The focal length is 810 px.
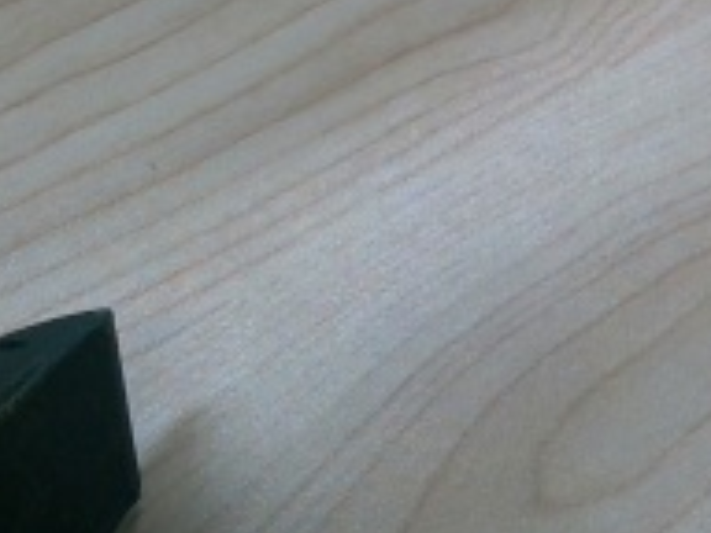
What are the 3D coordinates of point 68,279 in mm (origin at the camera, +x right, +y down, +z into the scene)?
(-50, 3, 149)

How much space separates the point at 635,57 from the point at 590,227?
40mm

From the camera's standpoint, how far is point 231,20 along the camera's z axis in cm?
17.2

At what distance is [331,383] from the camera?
13.6cm

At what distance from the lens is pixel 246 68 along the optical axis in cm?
16.6

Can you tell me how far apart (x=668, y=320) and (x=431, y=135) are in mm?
57

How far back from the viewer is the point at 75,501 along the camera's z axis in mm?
83

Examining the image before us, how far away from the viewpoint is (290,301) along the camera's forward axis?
14.3cm

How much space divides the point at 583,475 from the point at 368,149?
0.072 m

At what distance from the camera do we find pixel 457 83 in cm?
16.1

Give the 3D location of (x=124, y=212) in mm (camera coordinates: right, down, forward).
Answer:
(-41, -9, 154)

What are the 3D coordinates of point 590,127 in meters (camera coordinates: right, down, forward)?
(0.046, -0.027, 0.154)

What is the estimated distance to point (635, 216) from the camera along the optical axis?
0.145m

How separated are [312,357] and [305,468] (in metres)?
0.019

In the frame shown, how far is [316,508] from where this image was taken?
127mm

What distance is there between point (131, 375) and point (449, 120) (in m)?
0.075

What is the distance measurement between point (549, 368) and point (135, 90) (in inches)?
3.79

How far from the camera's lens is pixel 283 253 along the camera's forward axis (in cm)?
14.8
